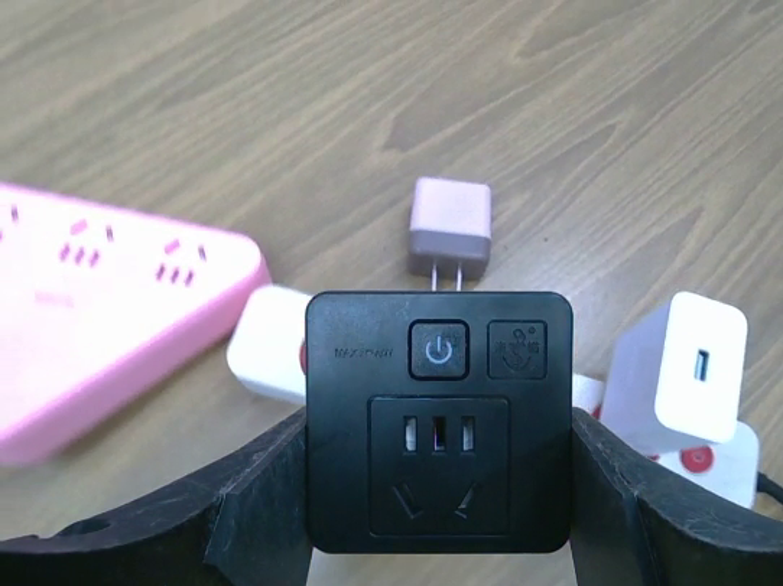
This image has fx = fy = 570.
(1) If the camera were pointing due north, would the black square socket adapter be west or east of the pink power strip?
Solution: east
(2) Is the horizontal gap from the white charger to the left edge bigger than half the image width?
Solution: yes
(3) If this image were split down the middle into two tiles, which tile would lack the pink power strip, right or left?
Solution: right
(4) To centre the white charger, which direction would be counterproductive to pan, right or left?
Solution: left
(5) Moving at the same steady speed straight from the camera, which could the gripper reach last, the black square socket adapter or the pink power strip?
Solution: the pink power strip
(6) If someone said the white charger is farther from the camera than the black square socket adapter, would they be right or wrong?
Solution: right
